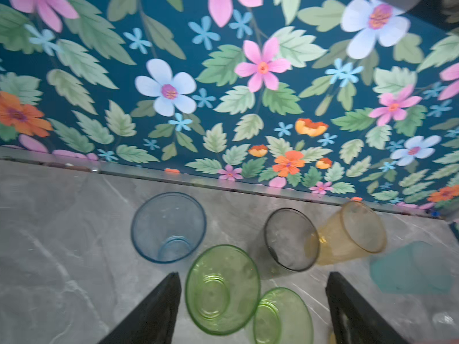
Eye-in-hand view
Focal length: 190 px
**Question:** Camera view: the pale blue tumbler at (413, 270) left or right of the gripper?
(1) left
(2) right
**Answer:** (2)

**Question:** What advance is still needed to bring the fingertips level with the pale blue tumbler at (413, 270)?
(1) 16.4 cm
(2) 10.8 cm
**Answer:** (1)

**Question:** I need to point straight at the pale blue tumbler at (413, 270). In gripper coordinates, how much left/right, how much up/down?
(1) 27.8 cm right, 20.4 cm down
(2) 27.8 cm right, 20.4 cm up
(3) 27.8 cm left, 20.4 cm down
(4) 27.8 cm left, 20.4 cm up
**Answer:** (1)

